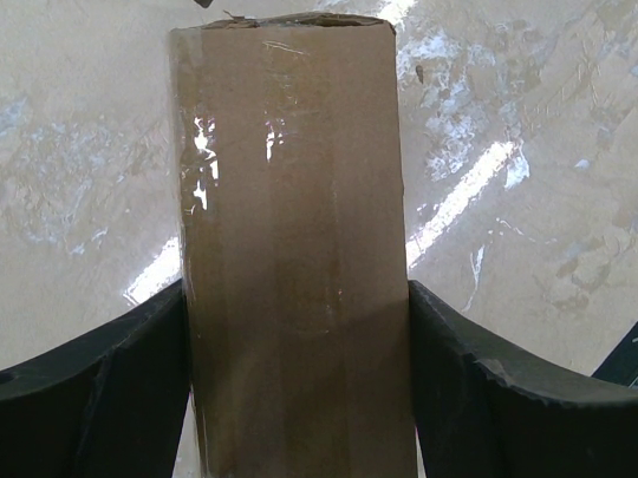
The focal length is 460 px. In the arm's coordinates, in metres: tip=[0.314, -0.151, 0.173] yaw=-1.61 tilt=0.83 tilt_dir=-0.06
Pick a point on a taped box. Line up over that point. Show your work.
Taped box: pixel (290, 220)
Spot straight below the gripper: (301, 287)
Offset right in the image ≈ -0.003 m
Offset up in the image ≈ 0.022 m
Image right, in the arm's axes = (cos(yaw), sin(yaw)) = (cos(-1.61), sin(-1.61)) = (-0.039, -0.999)
Image up, in the arm's axes = (-sin(yaw), cos(yaw)) = (0.999, -0.039)
Move = offset right × image right + offset up × image up = -0.003 × (-0.039, -0.999) + 0.022 × (0.999, -0.039) = (0.022, 0.002) m
Goal = tip + move = (0.314, -0.151) + (0.022, 0.002) = (0.336, -0.149) m
Length of the move = √(0.022² + 0.002²) = 0.022 m
Lined up before the move (within 0.02 m)? 0.022 ≥ 0.02, so no
